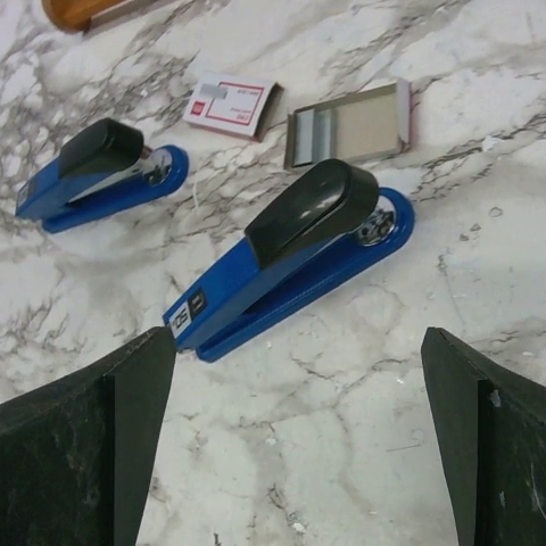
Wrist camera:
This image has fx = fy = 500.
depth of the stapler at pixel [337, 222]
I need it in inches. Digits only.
8.7
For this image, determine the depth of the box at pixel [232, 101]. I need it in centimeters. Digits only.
32.8
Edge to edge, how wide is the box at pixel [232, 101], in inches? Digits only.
1.6
